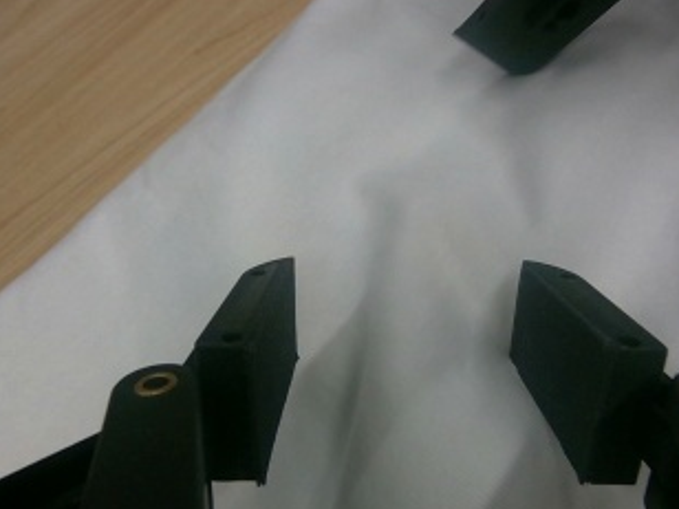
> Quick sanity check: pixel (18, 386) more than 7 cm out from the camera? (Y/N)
Y
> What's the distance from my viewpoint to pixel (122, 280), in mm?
Its depth is about 146 mm.
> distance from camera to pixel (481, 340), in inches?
Roughly 4 in.
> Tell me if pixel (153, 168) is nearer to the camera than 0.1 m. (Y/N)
N
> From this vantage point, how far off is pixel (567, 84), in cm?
Around 14 cm.
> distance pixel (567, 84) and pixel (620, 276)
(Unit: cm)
Looks like 6 cm.
